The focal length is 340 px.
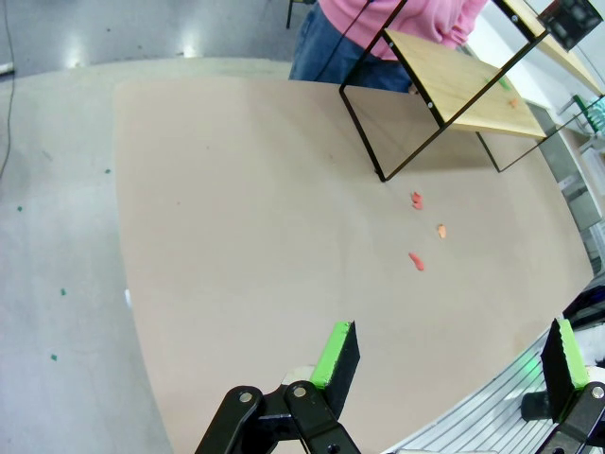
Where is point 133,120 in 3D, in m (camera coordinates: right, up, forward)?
(-0.234, 0.165, 0.393)

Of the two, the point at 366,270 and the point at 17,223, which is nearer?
the point at 366,270

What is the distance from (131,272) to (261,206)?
0.193 meters

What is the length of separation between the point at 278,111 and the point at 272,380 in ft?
1.357

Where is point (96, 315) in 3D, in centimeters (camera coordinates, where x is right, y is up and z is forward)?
(-65.5, -21.8, 89.8)

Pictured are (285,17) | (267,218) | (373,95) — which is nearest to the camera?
(267,218)

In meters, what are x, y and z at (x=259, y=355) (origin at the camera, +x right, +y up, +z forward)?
(-0.056, -0.124, 0.365)

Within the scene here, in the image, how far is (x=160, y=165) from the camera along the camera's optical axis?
39.0 centimetres

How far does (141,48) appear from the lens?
1.331 meters

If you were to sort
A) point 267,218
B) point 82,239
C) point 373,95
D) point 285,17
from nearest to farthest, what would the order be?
1. point 267,218
2. point 373,95
3. point 82,239
4. point 285,17

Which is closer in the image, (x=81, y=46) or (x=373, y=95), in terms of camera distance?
(x=373, y=95)

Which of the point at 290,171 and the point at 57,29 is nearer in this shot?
the point at 290,171

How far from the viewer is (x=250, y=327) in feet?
1.224

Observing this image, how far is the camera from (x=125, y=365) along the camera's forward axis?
89.1cm

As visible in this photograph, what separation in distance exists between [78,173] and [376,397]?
117.8 cm

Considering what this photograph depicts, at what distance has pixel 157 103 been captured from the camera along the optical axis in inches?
16.68

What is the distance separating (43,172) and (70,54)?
663mm

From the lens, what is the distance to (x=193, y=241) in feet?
1.236

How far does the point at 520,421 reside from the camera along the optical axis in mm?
695

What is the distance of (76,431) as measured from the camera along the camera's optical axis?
727 mm

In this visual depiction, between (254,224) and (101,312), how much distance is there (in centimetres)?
78.1

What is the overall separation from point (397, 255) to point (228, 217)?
0.907 feet

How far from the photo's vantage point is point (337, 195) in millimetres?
535
